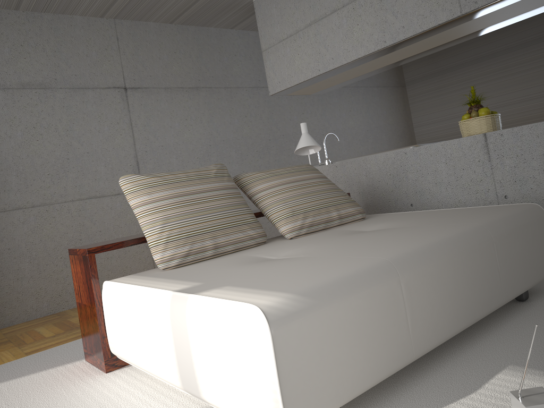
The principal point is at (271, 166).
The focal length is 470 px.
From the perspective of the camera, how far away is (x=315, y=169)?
377cm

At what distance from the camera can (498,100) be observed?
761 cm

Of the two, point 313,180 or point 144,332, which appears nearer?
point 144,332

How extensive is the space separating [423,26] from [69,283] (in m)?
4.22

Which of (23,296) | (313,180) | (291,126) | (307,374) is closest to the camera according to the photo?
(307,374)

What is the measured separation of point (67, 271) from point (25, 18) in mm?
2681

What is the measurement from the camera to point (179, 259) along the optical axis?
2673mm

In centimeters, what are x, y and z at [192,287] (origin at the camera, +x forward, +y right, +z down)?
(202, -34, 52)

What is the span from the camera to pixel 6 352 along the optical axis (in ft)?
11.6

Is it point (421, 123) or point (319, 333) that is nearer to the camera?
point (319, 333)

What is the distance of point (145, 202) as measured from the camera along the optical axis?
2842 mm

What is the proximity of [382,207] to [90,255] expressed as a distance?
2788mm

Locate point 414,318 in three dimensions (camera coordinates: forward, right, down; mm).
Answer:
(1907, 579, 617)

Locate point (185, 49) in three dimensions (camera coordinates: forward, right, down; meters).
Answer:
(6.07, -1.12, -1.51)

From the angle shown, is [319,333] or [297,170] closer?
[319,333]

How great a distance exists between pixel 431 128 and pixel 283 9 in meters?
4.45

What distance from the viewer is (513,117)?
7.44 metres

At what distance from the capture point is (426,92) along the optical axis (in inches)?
338

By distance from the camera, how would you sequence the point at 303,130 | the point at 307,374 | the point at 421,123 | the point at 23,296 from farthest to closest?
the point at 421,123, the point at 23,296, the point at 303,130, the point at 307,374

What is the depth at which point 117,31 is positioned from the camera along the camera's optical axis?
218 inches

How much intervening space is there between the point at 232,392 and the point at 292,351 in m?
0.31

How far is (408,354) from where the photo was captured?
1.86 m

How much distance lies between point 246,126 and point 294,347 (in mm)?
5125
